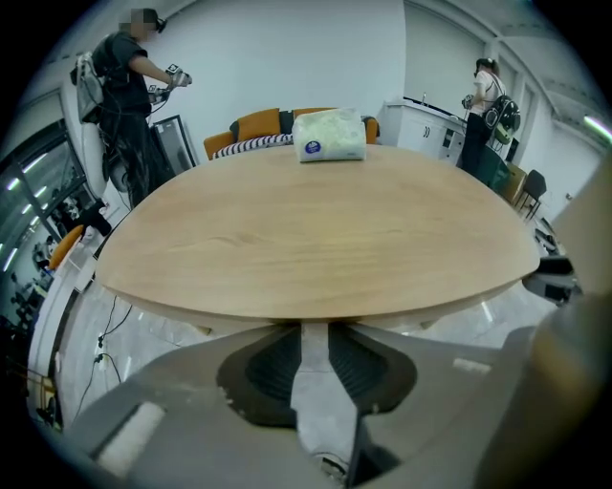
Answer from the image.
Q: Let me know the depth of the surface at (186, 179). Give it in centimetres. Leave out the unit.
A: 29.6
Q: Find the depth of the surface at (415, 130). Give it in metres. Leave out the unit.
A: 1.084
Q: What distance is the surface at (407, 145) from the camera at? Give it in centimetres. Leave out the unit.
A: 123.1
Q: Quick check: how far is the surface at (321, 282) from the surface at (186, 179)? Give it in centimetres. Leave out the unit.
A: 44.7
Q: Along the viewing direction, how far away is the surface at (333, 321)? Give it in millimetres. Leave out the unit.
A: 92
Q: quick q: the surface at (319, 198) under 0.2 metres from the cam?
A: yes
